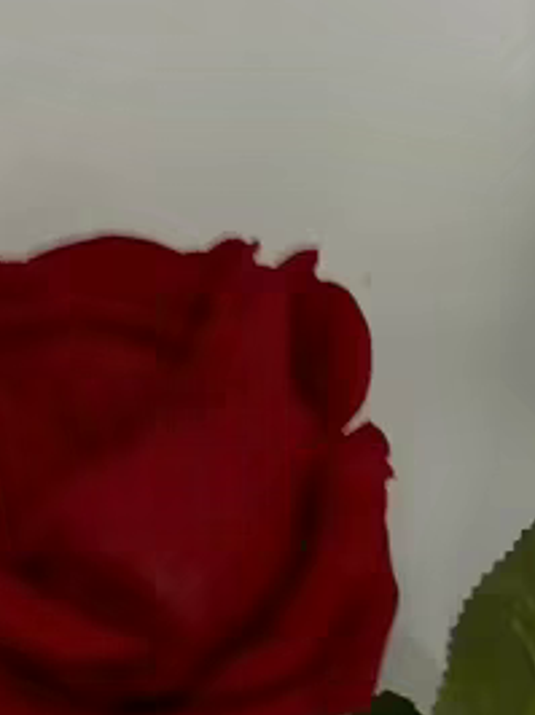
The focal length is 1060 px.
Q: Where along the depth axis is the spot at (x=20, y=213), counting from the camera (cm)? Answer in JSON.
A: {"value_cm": 18.8}
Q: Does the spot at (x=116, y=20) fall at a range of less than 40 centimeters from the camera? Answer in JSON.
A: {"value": true}
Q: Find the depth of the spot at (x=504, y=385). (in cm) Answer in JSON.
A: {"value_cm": 21.7}
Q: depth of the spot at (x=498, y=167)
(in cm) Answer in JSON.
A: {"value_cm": 22.3}
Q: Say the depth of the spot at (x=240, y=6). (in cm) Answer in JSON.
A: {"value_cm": 20.7}
